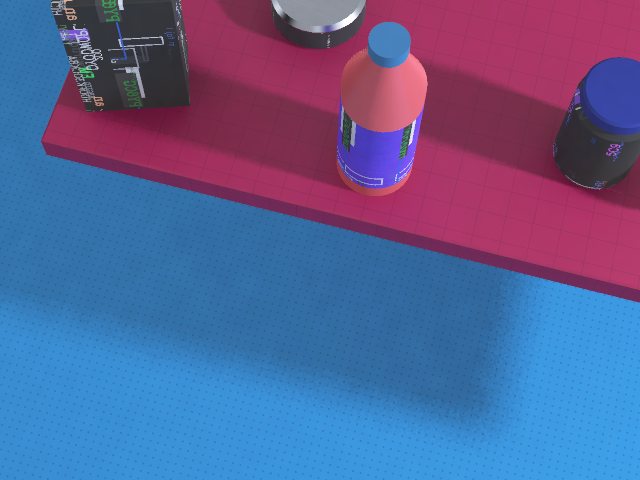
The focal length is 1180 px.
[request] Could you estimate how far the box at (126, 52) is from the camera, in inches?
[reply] 37.1 in
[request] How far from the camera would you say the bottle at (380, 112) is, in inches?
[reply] 34.3 in
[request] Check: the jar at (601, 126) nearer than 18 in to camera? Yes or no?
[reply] No
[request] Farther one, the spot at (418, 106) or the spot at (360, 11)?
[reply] The spot at (360, 11)
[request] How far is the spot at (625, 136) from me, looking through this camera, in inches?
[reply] 36.1 in
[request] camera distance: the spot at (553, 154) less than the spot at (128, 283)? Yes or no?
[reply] Yes
